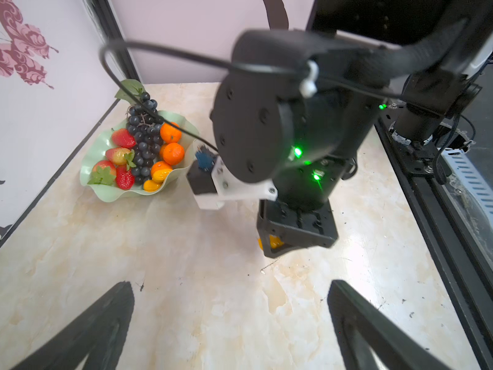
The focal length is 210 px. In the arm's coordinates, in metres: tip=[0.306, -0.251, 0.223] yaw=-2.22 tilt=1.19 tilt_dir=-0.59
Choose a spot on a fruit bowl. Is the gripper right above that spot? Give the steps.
Fruit bowl: pixel (109, 193)
Where the gripper would land: (251, 342)
Gap right in the picture ≈ -0.229 m
Gap up in the picture ≈ 0.193 m
Picture right, in the arm's axes = (cos(yaw), sin(yaw)) = (cos(-2.22), sin(-2.22)) = (-0.605, -0.797)
Picture up, in the arm's axes = (-sin(yaw), cos(yaw)) = (0.797, -0.605)
Move = gap right × picture right + gap up × picture up = -0.229 × (-0.605, -0.797) + 0.193 × (0.797, -0.605) = (0.292, 0.066) m
New position = tip + move = (0.306, -0.251) + (0.292, 0.066) = (0.598, -0.185) m
Length of the move = √(0.292² + 0.066²) = 0.299 m
Lined up (within 0.02 m)? 0.299 ≥ 0.02, so no
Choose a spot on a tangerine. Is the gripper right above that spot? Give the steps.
Tangerine: pixel (173, 156)
Where the gripper would land: (251, 342)
Gap right in the picture ≈ -0.129 m
Gap up in the picture ≈ 0.269 m
Picture right, in the arm's axes = (cos(yaw), sin(yaw)) = (cos(-2.22), sin(-2.22)) = (-0.605, -0.797)
Picture up, in the arm's axes = (-sin(yaw), cos(yaw)) = (0.797, -0.605)
Move = gap right × picture right + gap up × picture up = -0.129 × (-0.605, -0.797) + 0.269 × (0.797, -0.605) = (0.292, -0.060) m
New position = tip + move = (0.306, -0.251) + (0.292, -0.060) = (0.598, -0.311) m
Length of the move = √(0.292² + (-0.060)²) = 0.298 m
Lined up (within 0.02 m)? 0.298 ≥ 0.02, so no
